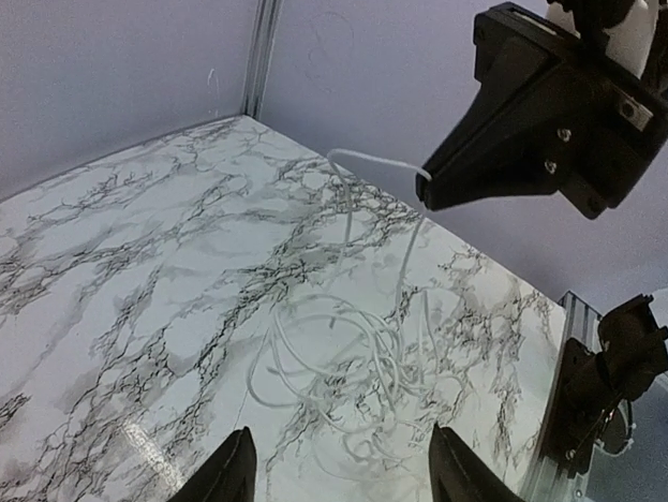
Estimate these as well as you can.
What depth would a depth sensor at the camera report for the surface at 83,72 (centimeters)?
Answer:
Around 40 cm
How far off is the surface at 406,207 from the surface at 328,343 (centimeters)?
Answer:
Around 30 cm
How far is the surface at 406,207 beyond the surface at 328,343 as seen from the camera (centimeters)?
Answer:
Around 22 cm
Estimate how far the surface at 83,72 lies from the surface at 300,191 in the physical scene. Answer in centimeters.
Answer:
Around 39 cm
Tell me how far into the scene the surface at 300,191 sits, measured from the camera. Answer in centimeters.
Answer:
Around 53 cm
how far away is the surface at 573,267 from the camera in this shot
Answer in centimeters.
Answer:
Around 50 cm
